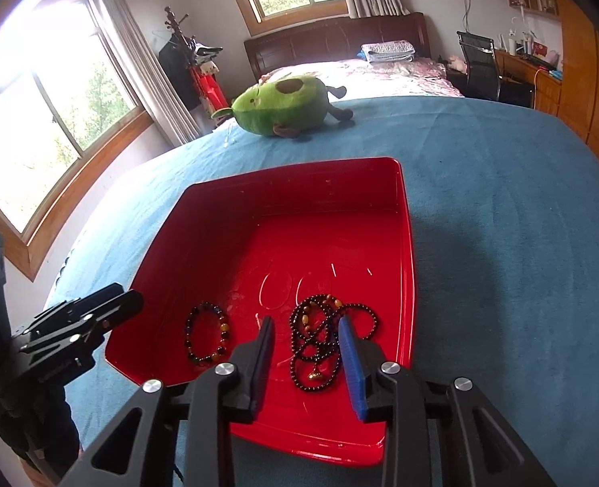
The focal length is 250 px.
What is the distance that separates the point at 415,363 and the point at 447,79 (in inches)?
91.52

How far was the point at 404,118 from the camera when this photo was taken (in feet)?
1.20

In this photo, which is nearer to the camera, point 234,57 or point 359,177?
point 359,177

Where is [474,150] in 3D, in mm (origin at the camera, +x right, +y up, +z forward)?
(251, 140, 273)

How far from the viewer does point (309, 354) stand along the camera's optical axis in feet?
0.60

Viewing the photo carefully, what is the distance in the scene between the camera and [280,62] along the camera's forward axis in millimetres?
2029

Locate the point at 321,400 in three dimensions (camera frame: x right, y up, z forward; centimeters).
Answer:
(1.6, -11.8, 15.9)

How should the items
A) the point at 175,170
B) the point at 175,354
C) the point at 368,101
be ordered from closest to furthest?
1. the point at 175,354
2. the point at 368,101
3. the point at 175,170

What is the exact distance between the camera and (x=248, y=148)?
44.3cm

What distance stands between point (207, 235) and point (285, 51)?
2.53 metres

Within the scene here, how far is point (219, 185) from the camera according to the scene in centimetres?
27.4

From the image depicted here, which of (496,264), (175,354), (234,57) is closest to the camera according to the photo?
(496,264)

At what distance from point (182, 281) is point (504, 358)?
33.7cm

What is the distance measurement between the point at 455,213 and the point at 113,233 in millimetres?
637

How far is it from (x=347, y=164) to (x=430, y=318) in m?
0.15

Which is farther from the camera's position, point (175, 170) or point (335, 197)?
point (175, 170)

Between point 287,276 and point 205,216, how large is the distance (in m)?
0.14

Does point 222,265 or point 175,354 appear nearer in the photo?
point 175,354

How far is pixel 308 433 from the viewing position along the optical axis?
0.14 meters

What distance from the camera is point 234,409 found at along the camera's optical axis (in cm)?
5.9

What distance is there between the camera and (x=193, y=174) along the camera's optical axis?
0.46 m

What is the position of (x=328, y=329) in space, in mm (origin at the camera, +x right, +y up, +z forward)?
(23, -70, 191)

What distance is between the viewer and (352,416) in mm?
144
